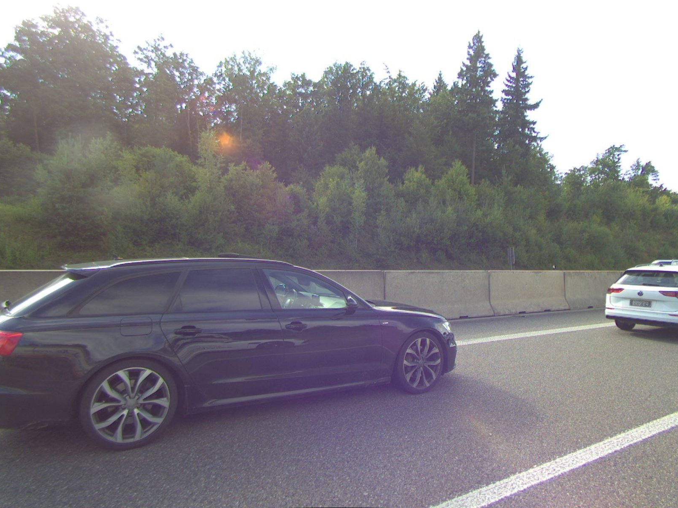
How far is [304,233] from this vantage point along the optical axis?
108 feet

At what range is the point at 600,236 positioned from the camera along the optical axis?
180 feet

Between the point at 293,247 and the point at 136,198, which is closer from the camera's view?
the point at 136,198

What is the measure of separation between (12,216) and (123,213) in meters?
6.15

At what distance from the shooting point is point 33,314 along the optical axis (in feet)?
9.80

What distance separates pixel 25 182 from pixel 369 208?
28032 millimetres

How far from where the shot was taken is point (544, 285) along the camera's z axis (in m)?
12.7

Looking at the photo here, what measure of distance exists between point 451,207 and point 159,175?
26.2 meters

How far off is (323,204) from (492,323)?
26.3m

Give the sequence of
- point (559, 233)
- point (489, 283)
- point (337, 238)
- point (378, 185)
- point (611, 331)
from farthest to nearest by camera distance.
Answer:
point (559, 233), point (378, 185), point (337, 238), point (489, 283), point (611, 331)

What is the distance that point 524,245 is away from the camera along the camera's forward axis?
1831 inches

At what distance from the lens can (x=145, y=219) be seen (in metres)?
27.2

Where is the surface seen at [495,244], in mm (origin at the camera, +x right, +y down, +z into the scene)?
(16275, -936, 43403)

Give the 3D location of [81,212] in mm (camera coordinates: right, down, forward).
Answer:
(-15958, -2480, 25994)

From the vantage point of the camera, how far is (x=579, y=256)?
52.0 metres

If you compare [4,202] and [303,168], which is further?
[303,168]

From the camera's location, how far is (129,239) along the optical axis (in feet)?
86.1

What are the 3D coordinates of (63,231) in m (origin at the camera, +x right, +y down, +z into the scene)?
(-16.26, -1.27, 24.73)

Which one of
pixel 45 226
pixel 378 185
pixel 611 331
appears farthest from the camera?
pixel 378 185

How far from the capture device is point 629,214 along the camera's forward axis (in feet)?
248

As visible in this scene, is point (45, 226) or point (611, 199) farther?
point (611, 199)

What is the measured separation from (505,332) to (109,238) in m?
24.4

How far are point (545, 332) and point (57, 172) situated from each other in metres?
29.7
